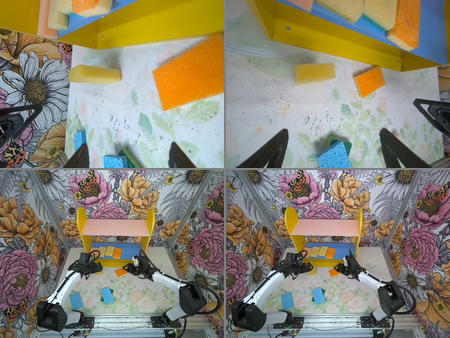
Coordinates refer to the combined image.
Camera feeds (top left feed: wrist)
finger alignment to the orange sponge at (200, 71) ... 4 in right, then 0 in up.
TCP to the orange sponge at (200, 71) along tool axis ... 4 in.
